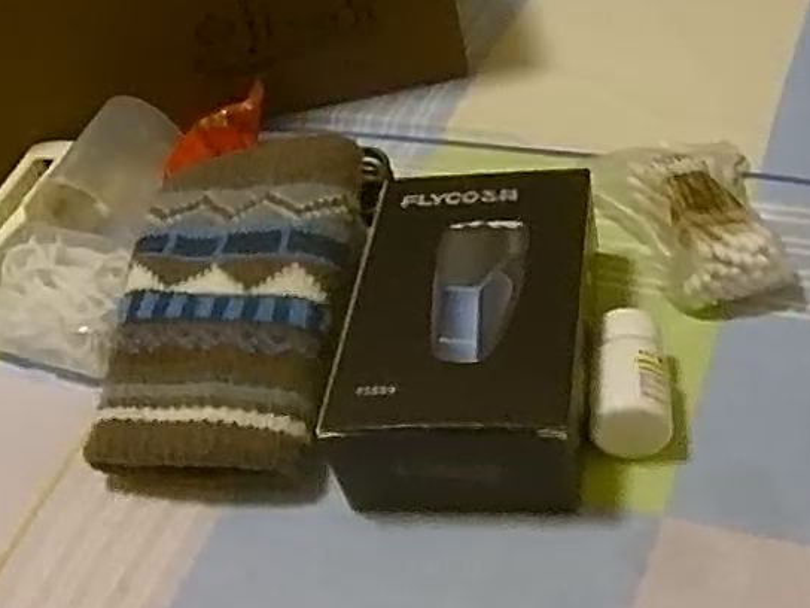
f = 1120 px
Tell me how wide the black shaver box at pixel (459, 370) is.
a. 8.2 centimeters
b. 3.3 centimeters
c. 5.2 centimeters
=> a. 8.2 centimeters
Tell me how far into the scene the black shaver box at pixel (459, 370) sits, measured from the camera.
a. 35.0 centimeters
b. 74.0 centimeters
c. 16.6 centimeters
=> a. 35.0 centimeters
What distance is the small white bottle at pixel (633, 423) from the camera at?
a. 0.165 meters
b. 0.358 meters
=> b. 0.358 meters
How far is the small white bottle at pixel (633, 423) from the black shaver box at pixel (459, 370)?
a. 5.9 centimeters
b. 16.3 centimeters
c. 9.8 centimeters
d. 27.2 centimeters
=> a. 5.9 centimeters
